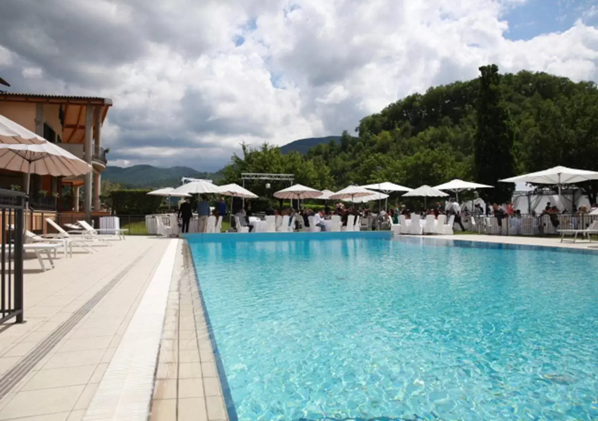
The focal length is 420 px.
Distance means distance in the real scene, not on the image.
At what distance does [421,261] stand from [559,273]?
9.45 ft

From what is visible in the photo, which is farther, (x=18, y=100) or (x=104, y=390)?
(x=18, y=100)

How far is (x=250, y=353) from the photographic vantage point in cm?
371

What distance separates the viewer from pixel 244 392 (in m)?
2.94

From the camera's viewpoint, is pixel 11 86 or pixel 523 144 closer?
pixel 11 86

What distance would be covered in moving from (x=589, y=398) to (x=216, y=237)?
47.3 feet

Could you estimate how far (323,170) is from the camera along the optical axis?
38625 mm

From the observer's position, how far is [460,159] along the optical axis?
48938mm

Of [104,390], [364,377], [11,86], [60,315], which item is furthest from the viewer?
[11,86]

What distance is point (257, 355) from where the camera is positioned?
366 centimetres

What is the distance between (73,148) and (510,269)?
21359mm

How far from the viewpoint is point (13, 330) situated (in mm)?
3572

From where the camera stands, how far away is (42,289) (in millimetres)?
5488

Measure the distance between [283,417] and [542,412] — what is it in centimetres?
167

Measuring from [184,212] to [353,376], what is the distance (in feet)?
49.4

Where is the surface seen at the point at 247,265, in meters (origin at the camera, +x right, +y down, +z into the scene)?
(-1.17, 1.24, 9.42)

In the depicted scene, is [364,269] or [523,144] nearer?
[364,269]

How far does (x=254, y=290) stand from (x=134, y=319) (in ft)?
8.85

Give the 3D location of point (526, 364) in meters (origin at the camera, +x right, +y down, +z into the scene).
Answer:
(1.88, 1.28, 3.46)

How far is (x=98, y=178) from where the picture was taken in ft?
83.4

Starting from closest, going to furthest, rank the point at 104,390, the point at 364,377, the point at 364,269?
the point at 104,390 → the point at 364,377 → the point at 364,269

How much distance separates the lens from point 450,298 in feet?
19.4

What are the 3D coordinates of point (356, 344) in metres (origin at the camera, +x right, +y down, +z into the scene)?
(0.54, 1.26, 3.94)
